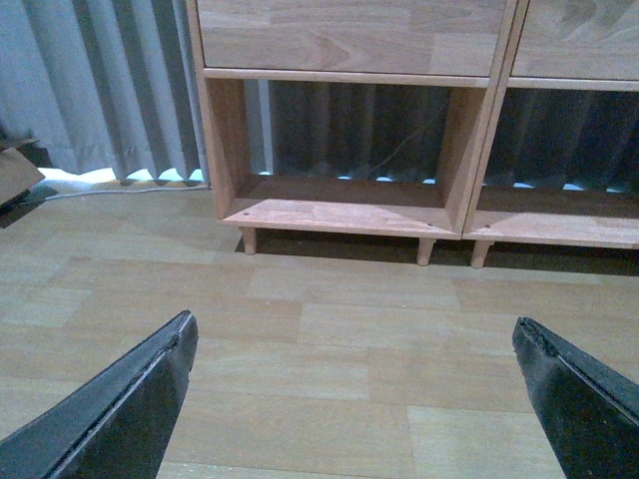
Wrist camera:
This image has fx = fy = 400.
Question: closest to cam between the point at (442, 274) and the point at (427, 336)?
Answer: The point at (427, 336)

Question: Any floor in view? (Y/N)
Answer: Y

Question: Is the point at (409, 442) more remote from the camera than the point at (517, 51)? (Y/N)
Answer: N

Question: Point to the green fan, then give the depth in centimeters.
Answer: Not in this picture

